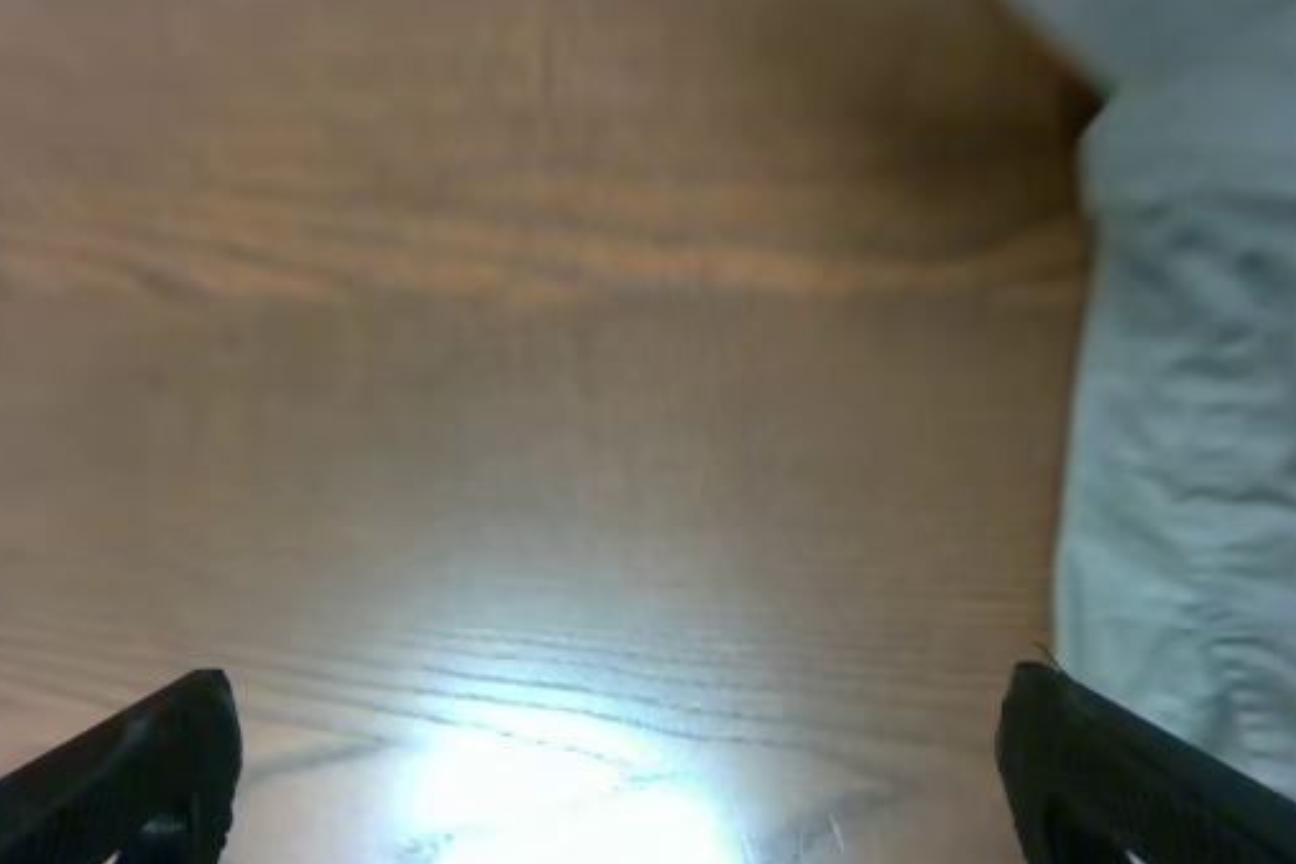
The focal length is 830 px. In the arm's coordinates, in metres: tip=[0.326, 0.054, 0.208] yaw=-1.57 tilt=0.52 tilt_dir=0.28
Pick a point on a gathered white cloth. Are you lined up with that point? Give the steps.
Gathered white cloth: at (1246, 578)
Going straight down, the gripper lands at: (704, 565)
Gap right in the picture ≈ 0.180 m
Gap up in the picture ≈ 0.000 m
Picture right, in the arm's axes = (cos(yaw), sin(yaw)) = (cos(-1.57), sin(-1.57)) = (0.001, -1.000)
Picture up, in the arm's axes = (-sin(yaw), cos(yaw)) = (1.000, 0.001)
Move = gap right × picture right + gap up × picture up = 0.180 × (0.001, -1.000) + 0.000 × (1.000, 0.001) = (0.000, -0.180) m
Target = tip + move = (0.326, 0.054) + (0.000, -0.180) = (0.326, -0.126) m
Distance to move = √(0.000² + (-0.180)²) = 0.180 m
Lined up (within 0.02 m)? 0.180 ≥ 0.02, so no
